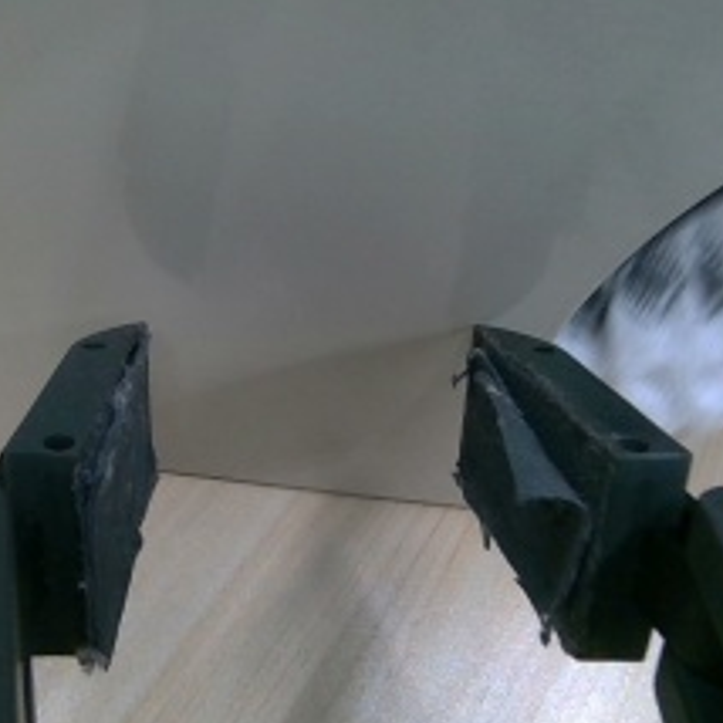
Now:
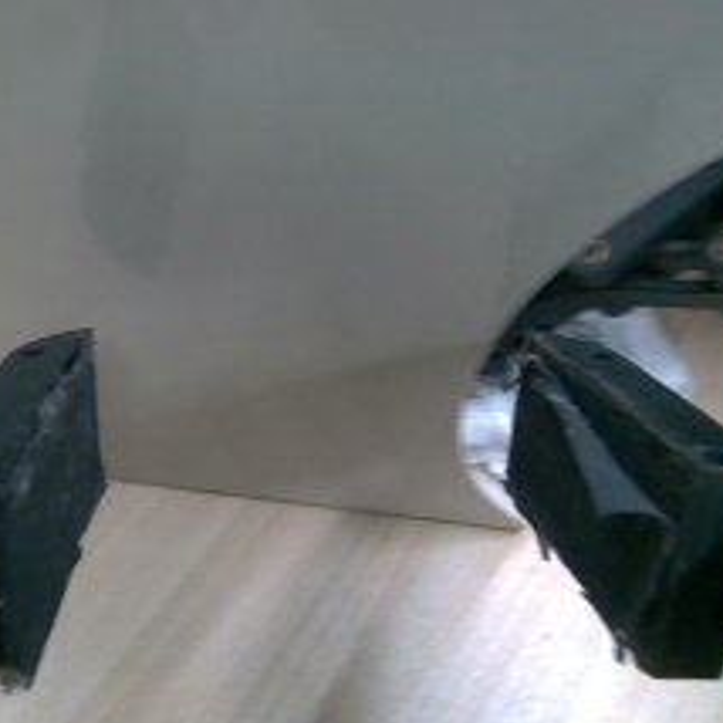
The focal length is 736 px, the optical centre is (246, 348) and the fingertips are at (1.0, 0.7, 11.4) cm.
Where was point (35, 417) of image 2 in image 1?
[110, 406]
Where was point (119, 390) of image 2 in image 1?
[166, 382]
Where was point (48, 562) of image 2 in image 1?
[120, 547]
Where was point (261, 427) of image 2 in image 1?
[289, 413]
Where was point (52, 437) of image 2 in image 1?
[126, 426]
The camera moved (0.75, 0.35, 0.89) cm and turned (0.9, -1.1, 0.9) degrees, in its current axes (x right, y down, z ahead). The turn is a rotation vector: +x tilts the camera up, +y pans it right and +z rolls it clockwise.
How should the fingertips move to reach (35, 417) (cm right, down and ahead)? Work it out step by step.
In image 1: (110, 406)
Lens distortion: small
With the camera's turn undone = (110, 406) rotated by (-0.9, 1.1, -0.9) degrees = (125, 419)
Shift in x = 125 - 35 = 90 px
Pixels from centre = 125 - 246 = -121 px
Depth = (focal length * move right - pixels from centre * move ahead) / shift = (736 * 0.75 - (-121) * 0.89) / 90 = (552 - (-107.69)) / 90 = 659.69 / 90 = 7.3 cm
Right of the camera = (x - centre x) * depth / focal length = (35 - 246) * 7.3 / 736 = -2.1 cm
Down from the camera = (y - centre y) * depth / focal length = (417 - 348) * 7.3 / 736 = 0.7 cm
Offset = (right, down, depth) - fingertips = (-2.1, 0.7, 7.3) - (1.0, 0.7, 11.4) = (-3.1, 0.0, -4.1) cm
Would closing now pinch that exact spot? maybe
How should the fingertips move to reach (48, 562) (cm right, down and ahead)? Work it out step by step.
In image 1: (120, 547)
Lens distortion: small
With the camera's turn undone = (120, 547) rotated by (-0.9, 1.1, -0.9) degrees = (137, 561)
Shift in x = 137 - 48 = 89 px
Pixels from centre = 137 - 246 = -109 px
Depth = (focal length * move right - pixels from centre * move ahead) / shift = (736 * 0.75 - (-109) * 0.89) / 89 = (552 - (-97.01)) / 89 = 649.01 / 89 = 7.3 cm
Right of the camera = (x - centre x) * depth / focal length = (48 - 246) * 7.3 / 736 = -2.0 cm
Down from the camera = (y - centre y) * depth / focal length = (562 - 348) * 7.3 / 736 = 2.1 cm
Offset = (right, down, depth) - fingertips = (-2.0, 2.1, 7.3) - (1.0, 0.7, 11.4) = (-3.0, 1.4, -4.1) cm
Would closing now pinch that exact spot? maybe
